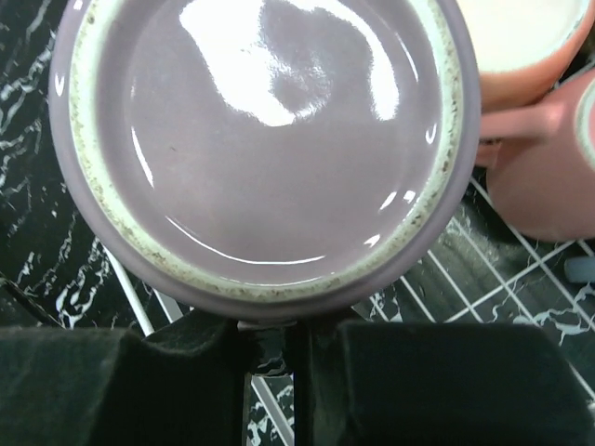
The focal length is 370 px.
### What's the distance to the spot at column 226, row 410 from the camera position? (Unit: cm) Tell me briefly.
Approximately 7 centimeters.

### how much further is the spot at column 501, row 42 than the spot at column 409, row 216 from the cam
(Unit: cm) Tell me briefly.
9 centimeters.

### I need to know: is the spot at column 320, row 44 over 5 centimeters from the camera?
Yes

